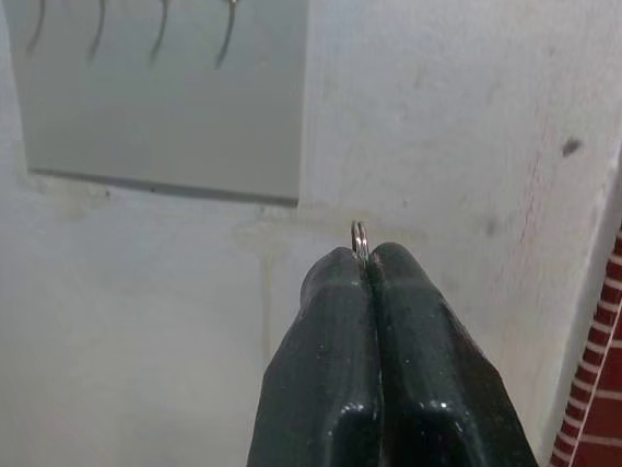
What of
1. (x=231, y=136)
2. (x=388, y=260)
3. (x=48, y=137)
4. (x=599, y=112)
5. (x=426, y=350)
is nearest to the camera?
(x=426, y=350)

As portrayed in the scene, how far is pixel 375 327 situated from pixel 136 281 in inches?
18.55

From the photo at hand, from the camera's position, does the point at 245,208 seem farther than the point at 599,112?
Yes

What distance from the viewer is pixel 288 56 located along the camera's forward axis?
37.9cm

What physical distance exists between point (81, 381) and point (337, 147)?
17.30 inches

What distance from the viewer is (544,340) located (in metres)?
0.408

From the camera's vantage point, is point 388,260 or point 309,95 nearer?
point 388,260

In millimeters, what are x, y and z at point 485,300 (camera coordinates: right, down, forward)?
(163, 62, 409)

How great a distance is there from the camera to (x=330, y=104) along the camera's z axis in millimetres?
385

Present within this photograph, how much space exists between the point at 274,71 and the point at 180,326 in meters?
0.291

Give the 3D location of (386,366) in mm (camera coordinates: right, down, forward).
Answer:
(11, 19, 62)

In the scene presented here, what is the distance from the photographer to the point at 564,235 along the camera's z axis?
37.6 cm

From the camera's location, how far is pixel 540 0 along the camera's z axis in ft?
1.077

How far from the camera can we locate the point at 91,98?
0.434 meters

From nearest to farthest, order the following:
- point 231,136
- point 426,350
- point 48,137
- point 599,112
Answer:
point 426,350, point 599,112, point 231,136, point 48,137

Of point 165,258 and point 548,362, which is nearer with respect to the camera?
point 548,362

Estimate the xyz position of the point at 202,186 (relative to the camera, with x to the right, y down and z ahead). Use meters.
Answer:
(-0.105, -0.046, 0.436)

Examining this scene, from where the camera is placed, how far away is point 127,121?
1.418 ft

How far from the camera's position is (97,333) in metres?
0.531

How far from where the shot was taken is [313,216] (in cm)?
42.1

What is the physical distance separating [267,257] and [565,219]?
0.897 ft

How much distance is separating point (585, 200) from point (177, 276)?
39.5cm

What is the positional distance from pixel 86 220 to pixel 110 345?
0.507ft
